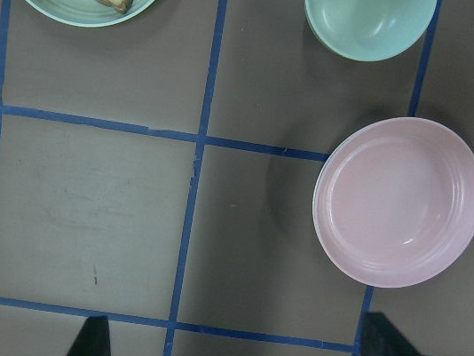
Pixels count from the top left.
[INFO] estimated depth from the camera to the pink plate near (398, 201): 19.7 inches.
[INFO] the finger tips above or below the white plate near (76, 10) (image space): Below.
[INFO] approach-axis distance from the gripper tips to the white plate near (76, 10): 12.7 inches.
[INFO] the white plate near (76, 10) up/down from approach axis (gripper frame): Up by 8.3 inches.
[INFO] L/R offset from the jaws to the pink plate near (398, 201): Right by 9.0 inches.
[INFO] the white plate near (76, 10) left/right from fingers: Left by 6.0 inches.
